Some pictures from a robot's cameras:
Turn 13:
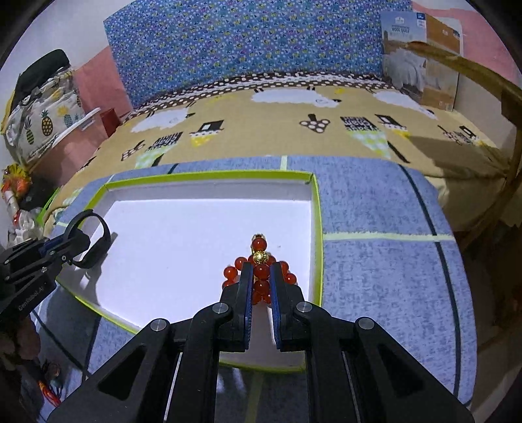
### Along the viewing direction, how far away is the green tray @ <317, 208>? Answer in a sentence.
In camera coordinates, the green tray @ <317, 208> has a depth of 14 centimetres.

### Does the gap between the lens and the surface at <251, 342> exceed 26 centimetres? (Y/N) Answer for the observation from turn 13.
N

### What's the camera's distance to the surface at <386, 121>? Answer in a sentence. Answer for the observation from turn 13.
The camera sees the surface at <386, 121> at a depth of 46 centimetres.

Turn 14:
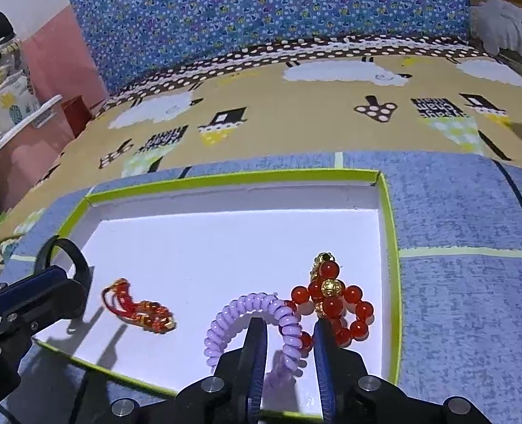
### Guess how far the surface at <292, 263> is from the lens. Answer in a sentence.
The range from the camera to the surface at <292, 263> is 18 centimetres.

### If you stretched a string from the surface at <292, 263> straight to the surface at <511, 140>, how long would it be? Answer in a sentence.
distance from the surface at <292, 263> to the surface at <511, 140> is roughly 45 centimetres

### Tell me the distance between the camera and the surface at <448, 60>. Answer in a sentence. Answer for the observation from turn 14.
The surface at <448, 60> sits 74 centimetres from the camera.

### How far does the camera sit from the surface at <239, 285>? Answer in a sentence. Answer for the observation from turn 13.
Seen from the camera, the surface at <239, 285> lies at a depth of 9 centimetres.

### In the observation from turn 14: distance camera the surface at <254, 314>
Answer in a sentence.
Seen from the camera, the surface at <254, 314> lies at a depth of 16 centimetres.

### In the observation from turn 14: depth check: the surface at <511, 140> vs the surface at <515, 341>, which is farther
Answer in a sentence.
Comparing the surface at <515, 341> and the surface at <511, 140>, the more distant object is the surface at <511, 140>.

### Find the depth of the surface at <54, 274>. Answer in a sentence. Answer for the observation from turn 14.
The surface at <54, 274> appears at a camera distance of 16 centimetres.

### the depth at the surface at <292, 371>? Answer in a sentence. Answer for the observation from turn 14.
As far as I can tell, the surface at <292, 371> is 12 centimetres from the camera.

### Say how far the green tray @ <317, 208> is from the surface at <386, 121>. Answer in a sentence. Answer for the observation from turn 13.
A straight line from the green tray @ <317, 208> to the surface at <386, 121> would be 54 centimetres long.

